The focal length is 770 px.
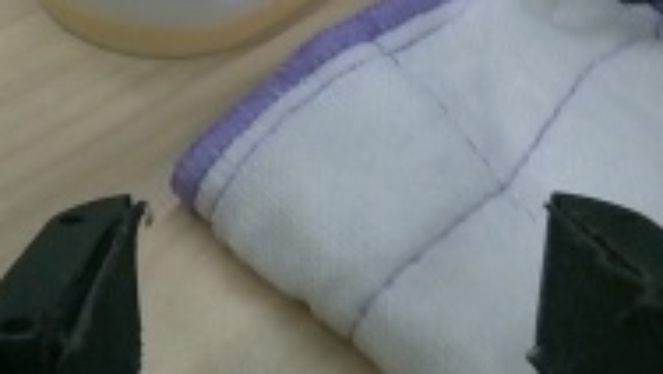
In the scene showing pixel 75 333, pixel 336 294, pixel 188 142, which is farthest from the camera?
pixel 188 142

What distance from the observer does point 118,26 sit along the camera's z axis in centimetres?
16.2

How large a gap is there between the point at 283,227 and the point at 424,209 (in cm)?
2.6

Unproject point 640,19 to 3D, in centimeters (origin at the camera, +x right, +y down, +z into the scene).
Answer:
(7.3, -4.0, 18.8)

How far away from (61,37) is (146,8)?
0.025 metres

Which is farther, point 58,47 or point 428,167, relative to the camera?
point 58,47

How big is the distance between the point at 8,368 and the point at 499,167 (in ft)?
0.358

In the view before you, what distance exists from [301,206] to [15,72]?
73mm

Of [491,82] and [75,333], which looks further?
[491,82]

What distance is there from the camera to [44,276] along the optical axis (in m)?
0.075

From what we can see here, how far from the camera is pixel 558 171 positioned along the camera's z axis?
15.7 cm

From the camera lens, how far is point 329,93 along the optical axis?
0.490ft

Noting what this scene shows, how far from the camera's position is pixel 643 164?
0.165m

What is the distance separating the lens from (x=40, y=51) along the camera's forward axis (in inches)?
6.52

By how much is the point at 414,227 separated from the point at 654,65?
0.262ft

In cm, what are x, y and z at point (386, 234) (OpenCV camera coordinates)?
(0.9, 0.9, 13.8)

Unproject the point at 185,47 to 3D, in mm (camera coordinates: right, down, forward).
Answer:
(-33, -31, 168)

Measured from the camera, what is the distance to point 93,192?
0.483 feet

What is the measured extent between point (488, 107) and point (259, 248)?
0.058m

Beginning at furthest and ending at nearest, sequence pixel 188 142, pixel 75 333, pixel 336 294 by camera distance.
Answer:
pixel 188 142
pixel 336 294
pixel 75 333

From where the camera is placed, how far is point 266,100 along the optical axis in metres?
0.147

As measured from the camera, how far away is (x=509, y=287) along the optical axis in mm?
139

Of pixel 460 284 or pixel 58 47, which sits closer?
pixel 460 284
